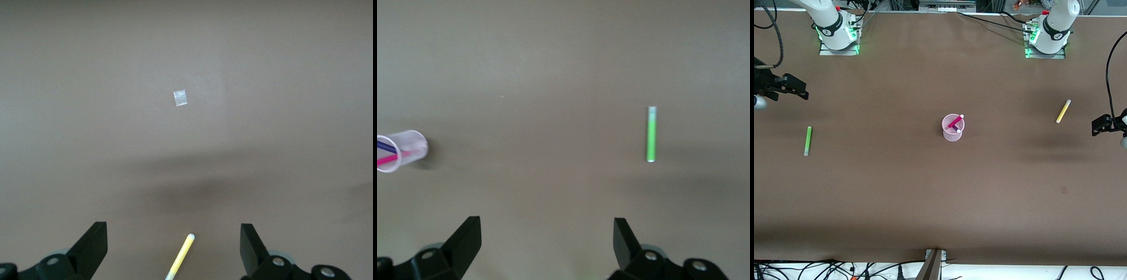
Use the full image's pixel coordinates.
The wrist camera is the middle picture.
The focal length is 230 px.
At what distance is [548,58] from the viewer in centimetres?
53.2

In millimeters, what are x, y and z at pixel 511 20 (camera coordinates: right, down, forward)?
(-126, -283, 524)

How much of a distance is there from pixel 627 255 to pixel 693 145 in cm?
49.6

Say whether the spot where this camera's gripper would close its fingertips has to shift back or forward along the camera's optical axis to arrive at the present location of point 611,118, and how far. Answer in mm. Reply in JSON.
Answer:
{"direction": "forward", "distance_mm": 378}

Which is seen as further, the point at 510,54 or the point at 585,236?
the point at 585,236

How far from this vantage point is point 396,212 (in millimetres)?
680

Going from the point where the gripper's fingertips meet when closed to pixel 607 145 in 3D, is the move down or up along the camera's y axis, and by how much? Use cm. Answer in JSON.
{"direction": "up", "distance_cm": 4.8}

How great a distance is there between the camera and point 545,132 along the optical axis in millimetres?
569

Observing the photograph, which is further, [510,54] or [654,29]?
[510,54]

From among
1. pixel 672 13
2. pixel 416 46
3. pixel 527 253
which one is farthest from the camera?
pixel 527 253

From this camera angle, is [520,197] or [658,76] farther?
[520,197]

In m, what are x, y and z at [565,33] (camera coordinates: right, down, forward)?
(0.003, -0.245, 0.516)

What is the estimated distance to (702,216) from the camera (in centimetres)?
56.1

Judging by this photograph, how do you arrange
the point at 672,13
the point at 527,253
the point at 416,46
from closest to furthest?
the point at 672,13 → the point at 416,46 → the point at 527,253

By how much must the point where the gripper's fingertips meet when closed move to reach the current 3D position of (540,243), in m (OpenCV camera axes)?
(-0.059, 0.231, 0.474)

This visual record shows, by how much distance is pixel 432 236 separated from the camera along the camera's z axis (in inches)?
26.81

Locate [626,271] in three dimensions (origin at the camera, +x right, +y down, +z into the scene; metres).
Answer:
(0.025, 0.053, 0.092)

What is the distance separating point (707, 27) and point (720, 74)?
4.16 inches

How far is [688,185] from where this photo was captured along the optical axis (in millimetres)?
550

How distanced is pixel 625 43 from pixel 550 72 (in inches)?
7.08

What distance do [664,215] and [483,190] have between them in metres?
0.488

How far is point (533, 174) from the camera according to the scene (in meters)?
0.597

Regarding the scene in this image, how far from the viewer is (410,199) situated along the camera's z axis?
663mm

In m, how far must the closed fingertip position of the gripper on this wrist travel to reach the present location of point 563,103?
0.414

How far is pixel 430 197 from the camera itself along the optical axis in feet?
2.143

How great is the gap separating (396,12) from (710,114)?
0.794m

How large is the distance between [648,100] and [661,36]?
0.139m
